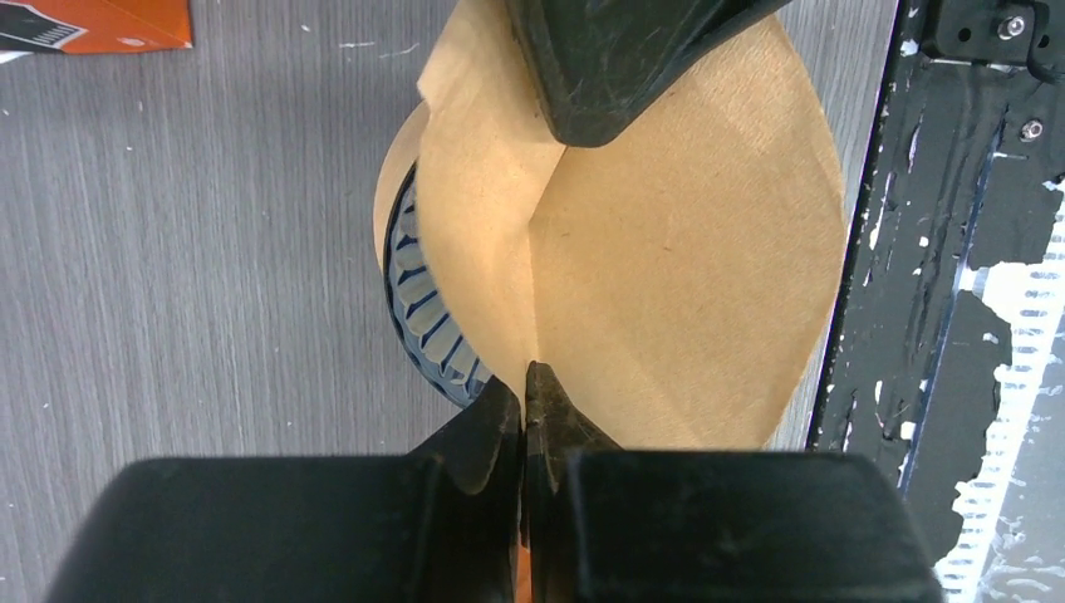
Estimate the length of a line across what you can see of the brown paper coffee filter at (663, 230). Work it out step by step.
Actual size ≈ 8.0 cm
Edge pixels: (418, 214), (843, 242)
Apparent size = √((843 − 418)² + (242 − 214)²) = 426 px
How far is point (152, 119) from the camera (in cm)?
26.7
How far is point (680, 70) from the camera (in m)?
0.089
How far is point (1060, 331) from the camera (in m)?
0.310
